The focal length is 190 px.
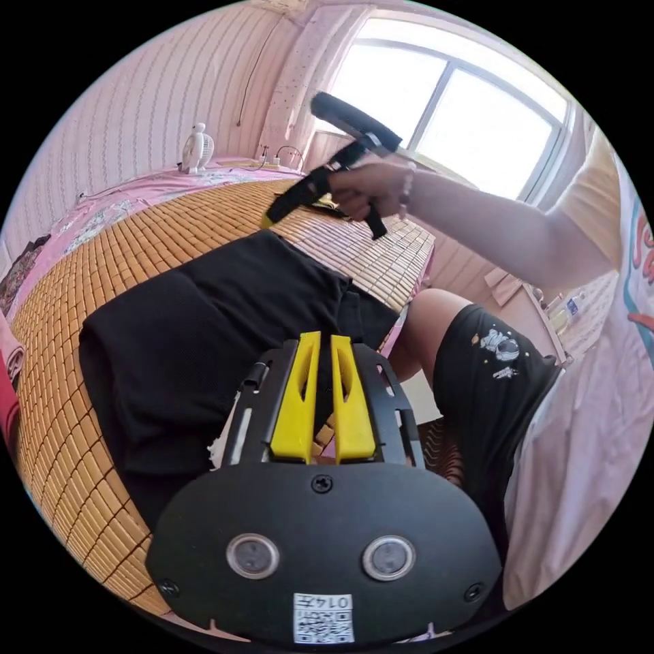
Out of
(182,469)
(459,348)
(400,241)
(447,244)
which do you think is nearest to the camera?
(182,469)

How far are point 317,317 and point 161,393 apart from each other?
209 millimetres

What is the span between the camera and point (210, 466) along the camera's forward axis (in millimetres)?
128

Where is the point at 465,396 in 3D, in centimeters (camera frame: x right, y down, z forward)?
(19.7, 9.1, 23.0)

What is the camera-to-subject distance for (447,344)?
0.935ft

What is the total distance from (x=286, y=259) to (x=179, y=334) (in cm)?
20.6

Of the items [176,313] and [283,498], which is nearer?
[283,498]

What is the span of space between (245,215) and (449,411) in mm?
614

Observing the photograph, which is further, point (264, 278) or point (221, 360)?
point (264, 278)

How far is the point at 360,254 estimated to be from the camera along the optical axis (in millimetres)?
427

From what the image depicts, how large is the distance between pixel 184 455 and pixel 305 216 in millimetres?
578

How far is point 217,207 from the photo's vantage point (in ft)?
1.358

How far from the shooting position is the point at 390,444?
2.39 inches

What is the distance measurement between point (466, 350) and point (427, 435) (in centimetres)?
17.3

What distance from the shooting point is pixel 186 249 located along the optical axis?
291mm

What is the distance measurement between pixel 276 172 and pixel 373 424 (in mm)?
1239

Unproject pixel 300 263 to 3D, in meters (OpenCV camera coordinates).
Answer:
(-0.048, -0.114, 0.303)

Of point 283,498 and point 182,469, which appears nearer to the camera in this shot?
point 283,498

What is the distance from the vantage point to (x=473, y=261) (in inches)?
43.90

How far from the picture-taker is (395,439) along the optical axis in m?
0.062

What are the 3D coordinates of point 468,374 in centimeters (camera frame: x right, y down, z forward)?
(20.4, 6.0, 23.7)

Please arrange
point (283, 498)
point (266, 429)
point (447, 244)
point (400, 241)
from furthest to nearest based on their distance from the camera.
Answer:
point (447, 244) → point (400, 241) → point (266, 429) → point (283, 498)

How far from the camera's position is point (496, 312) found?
3.530 ft
